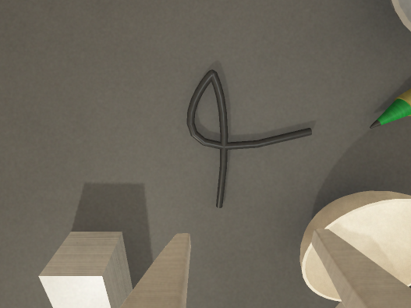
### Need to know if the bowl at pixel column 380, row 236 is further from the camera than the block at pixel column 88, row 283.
Yes

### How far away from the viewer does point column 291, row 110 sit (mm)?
186

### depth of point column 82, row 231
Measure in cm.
23.9

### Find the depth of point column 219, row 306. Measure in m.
0.298

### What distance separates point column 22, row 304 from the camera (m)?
0.290

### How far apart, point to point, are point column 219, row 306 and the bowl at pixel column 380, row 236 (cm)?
21.7

